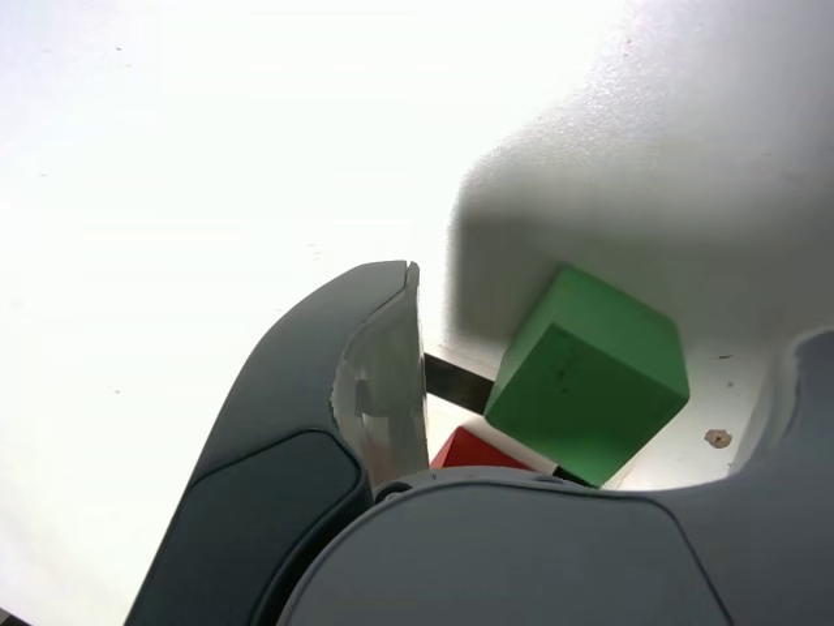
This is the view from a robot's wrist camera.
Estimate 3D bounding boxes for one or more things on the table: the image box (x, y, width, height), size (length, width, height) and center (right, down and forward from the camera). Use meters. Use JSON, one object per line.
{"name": "green cube", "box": [486, 266, 203, 219], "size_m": [0.041, 0.039, 0.041], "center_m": [0.049, 0.015, 0.152]}

